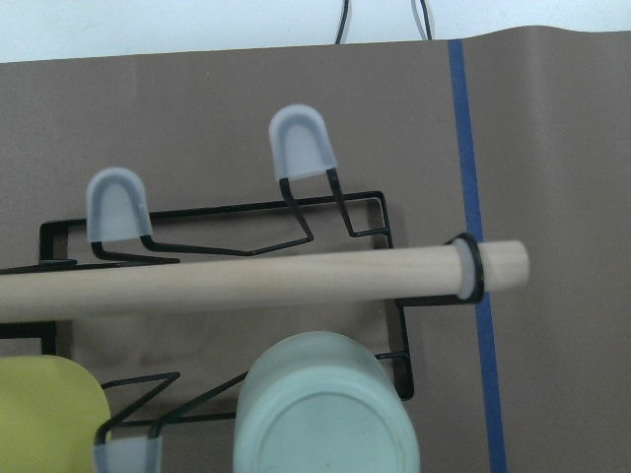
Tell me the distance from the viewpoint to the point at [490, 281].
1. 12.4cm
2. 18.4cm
1
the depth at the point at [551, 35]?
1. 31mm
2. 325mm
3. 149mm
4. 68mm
2
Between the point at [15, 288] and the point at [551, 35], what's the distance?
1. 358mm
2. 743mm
1
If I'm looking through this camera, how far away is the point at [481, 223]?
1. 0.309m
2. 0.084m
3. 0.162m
1
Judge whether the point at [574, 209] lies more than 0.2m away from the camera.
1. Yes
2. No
1
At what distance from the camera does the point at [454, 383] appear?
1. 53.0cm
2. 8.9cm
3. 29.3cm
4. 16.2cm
3
